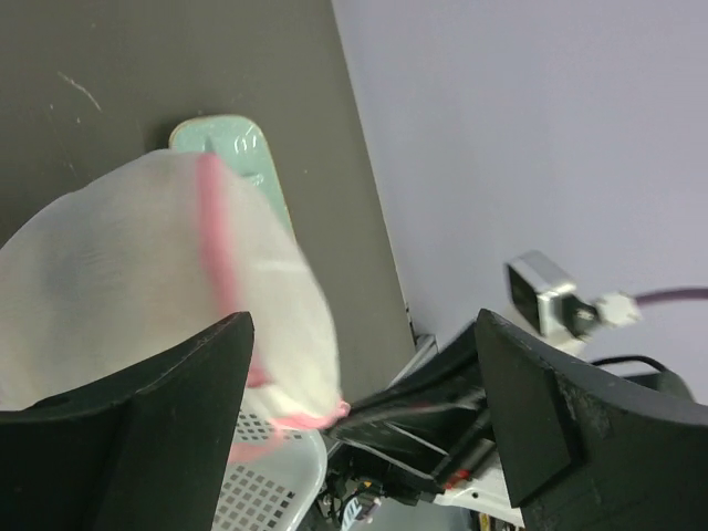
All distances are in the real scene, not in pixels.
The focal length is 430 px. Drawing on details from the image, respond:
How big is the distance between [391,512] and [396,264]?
0.44 m

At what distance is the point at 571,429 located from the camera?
0.260 ft

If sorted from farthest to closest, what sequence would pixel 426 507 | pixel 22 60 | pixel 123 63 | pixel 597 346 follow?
pixel 426 507, pixel 597 346, pixel 123 63, pixel 22 60

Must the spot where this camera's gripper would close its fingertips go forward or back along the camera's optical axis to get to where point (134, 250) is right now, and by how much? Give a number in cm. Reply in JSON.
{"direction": "forward", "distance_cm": 2.9}

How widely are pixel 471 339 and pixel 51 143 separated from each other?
1.231 feet

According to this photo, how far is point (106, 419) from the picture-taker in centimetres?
6.6

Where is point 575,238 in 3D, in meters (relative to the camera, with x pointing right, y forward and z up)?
(0.336, 0.669, 0.043)

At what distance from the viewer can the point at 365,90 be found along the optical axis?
748 millimetres

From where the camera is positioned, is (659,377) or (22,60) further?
(22,60)

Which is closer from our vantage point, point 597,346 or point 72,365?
point 72,365

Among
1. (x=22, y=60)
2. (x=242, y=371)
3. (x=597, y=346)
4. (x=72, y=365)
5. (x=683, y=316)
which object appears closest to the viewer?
(x=242, y=371)

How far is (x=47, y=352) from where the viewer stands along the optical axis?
0.574 feet

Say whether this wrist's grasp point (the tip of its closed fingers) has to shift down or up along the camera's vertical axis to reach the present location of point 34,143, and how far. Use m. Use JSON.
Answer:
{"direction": "up", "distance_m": 0.120}

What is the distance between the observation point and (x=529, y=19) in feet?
1.97

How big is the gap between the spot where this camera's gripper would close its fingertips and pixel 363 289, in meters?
0.56

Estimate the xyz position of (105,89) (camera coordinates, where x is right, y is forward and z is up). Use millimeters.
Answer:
(-237, 399, 165)

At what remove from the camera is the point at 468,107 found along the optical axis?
685 mm

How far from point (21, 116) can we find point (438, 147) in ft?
1.87

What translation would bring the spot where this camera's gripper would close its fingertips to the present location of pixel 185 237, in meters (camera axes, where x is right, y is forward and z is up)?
(-0.073, 0.028, 0.031)

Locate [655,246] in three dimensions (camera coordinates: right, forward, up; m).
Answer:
(0.425, 0.614, 0.029)

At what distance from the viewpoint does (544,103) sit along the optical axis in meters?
0.63

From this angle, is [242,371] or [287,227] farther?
[287,227]

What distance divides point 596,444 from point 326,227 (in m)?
0.58

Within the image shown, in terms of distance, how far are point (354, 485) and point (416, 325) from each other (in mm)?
360

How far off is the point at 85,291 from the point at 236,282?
0.06 m

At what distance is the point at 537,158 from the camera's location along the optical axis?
0.66 metres

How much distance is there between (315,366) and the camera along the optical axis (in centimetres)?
21.6
